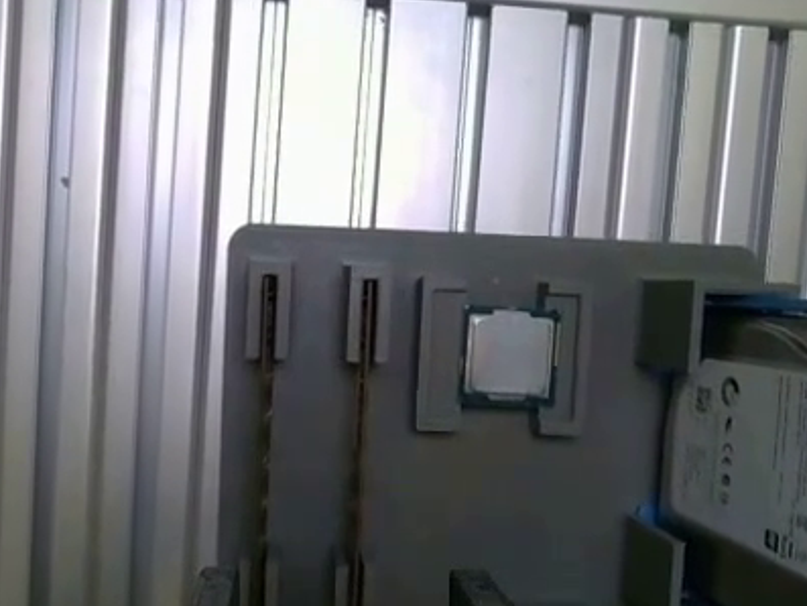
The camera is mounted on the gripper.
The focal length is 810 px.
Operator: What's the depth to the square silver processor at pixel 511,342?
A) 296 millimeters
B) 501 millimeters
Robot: A)
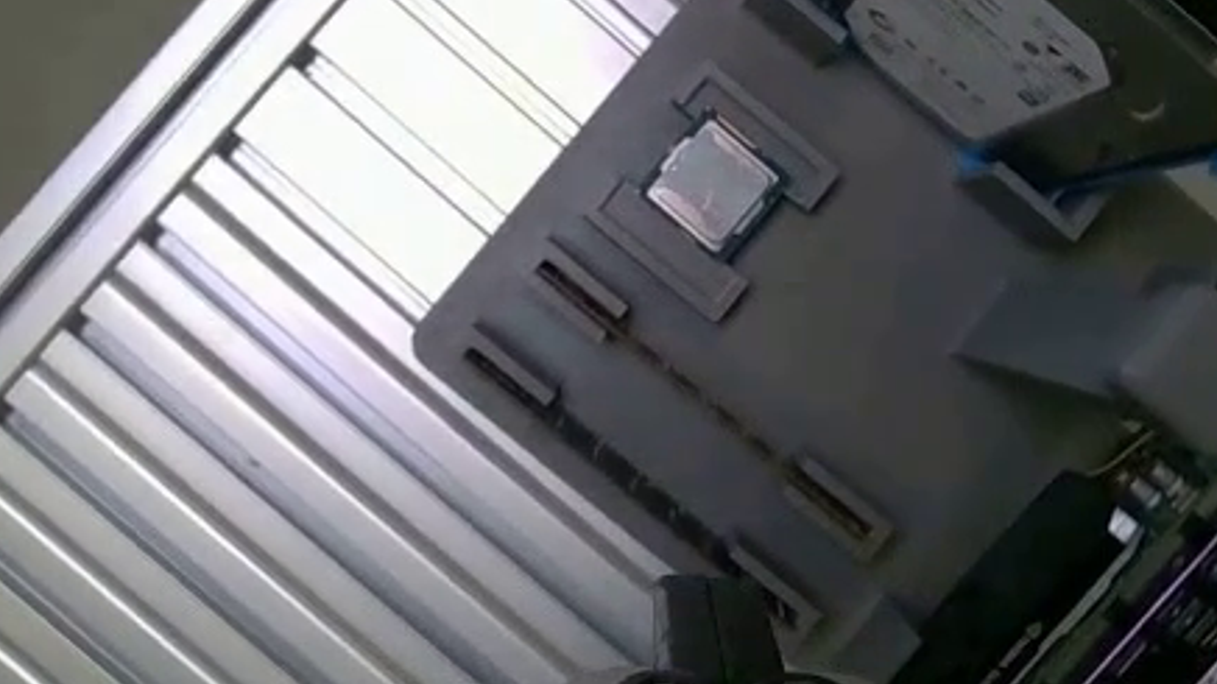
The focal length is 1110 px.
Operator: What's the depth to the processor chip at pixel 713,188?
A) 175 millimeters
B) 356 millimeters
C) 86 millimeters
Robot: B)
